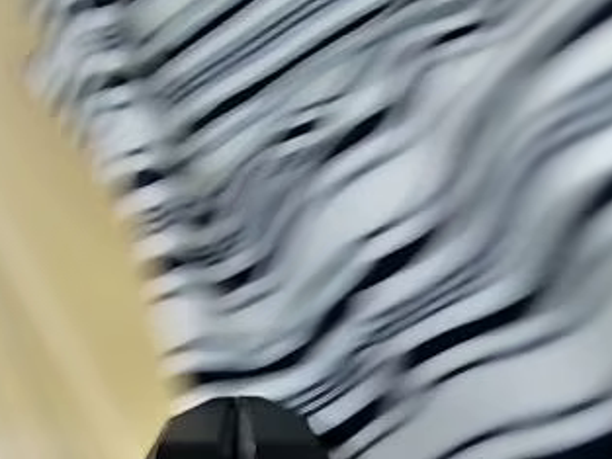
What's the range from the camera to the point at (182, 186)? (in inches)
About 6.2 inches

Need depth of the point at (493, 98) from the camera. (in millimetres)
About 112 millimetres

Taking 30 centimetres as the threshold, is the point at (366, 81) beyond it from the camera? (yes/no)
No

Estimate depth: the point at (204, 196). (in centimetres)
About 15.3 centimetres

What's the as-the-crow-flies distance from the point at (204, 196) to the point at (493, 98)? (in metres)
About 0.071 metres

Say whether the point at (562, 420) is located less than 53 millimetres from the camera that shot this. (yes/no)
No

